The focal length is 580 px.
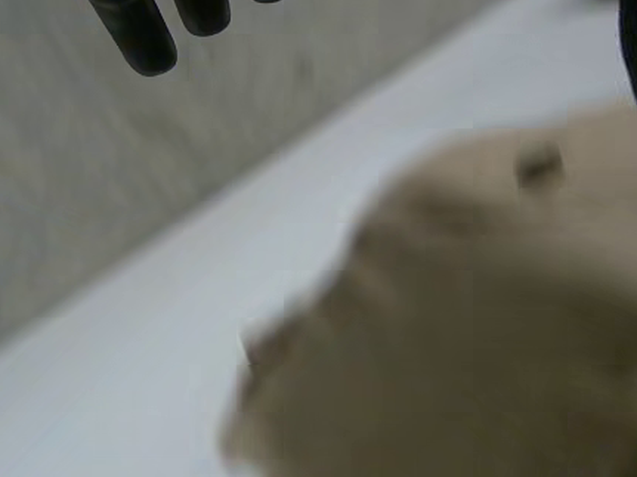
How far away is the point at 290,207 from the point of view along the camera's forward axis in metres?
0.52

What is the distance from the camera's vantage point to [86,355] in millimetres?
474

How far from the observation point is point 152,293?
51.6 centimetres

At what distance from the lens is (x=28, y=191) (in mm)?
602

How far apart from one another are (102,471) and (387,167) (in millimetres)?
288

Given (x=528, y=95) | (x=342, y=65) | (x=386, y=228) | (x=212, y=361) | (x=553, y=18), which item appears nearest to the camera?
(x=386, y=228)

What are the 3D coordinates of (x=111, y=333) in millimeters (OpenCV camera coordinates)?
(-164, 75, 488)

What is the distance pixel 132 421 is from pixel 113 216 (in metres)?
0.34

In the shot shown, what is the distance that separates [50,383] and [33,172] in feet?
0.77

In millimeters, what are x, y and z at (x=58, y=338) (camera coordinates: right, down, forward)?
(-231, 89, 550)

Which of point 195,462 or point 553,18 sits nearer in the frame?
point 195,462

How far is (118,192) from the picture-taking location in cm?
63.7

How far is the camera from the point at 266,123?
2.261ft

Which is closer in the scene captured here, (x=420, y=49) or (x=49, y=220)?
(x=49, y=220)

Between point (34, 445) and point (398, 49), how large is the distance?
0.59 meters

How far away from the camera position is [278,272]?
414 mm

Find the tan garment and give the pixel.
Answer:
[557,375]

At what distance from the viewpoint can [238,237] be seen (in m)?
0.52
